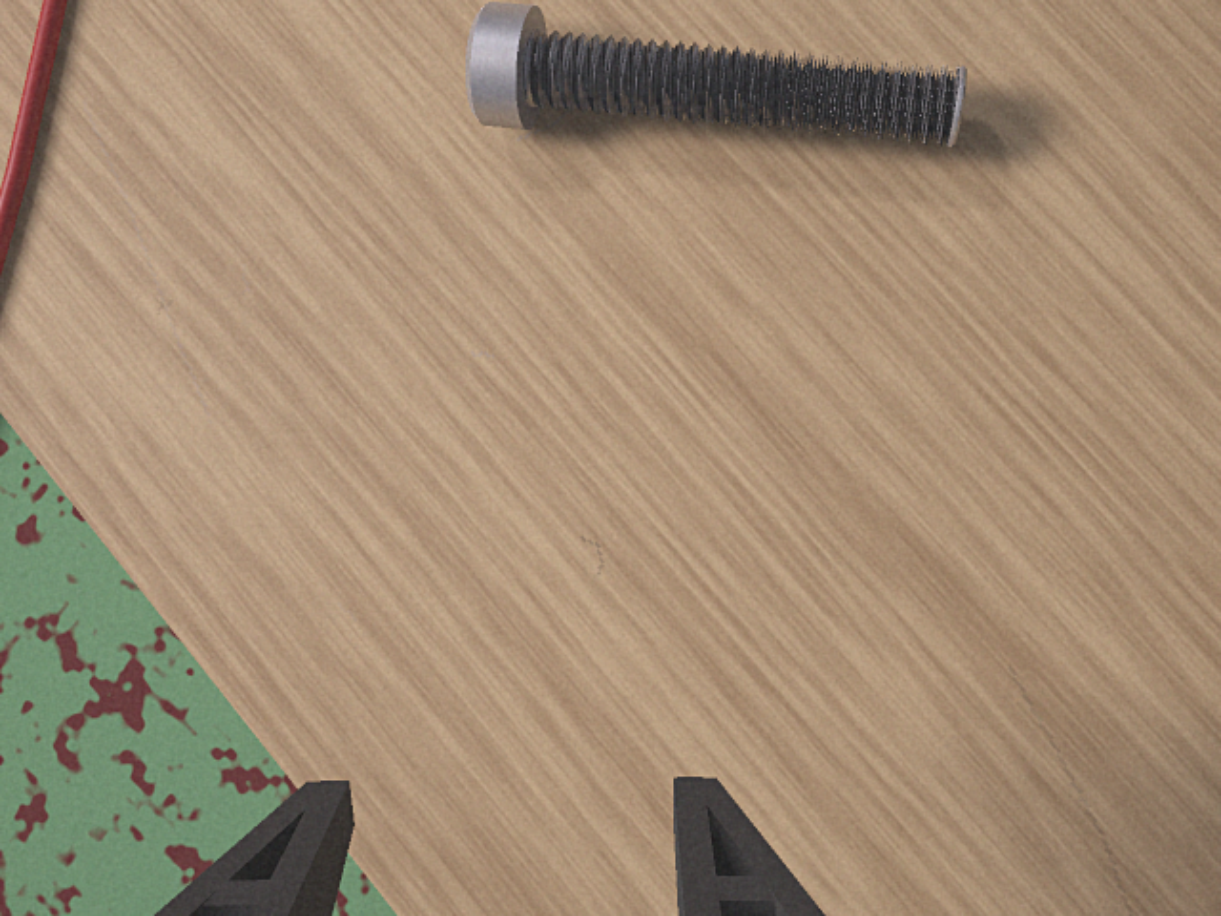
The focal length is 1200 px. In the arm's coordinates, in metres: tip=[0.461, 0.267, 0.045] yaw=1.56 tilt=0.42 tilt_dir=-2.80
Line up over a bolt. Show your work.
Bolt: at (691, 83)
Going straight down, the gripper lands at: (627, 676)
Offset right in the image ≈ 0.011 m
Offset up in the image ≈ 0.075 m
Image right, in the arm's axes = (cos(yaw), sin(yaw)) = (cos(1.56), sin(1.56)) = (0.011, 1.000)
Image up, in the arm's axes = (-sin(yaw), cos(yaw)) = (-1.000, 0.011)
Move = offset right × image right + offset up × image up = 0.011 × (0.011, 1.000) + 0.075 × (-1.000, 0.011) = (-0.075, 0.012) m
New position = tip + move = (0.461, 0.267) + (-0.075, 0.012) = (0.386, 0.279) m
Distance to move = √((-0.075)² + 0.012²) = 0.076 m
Already lined up (within 0.02 m)? 0.076 ≥ 0.02, so no
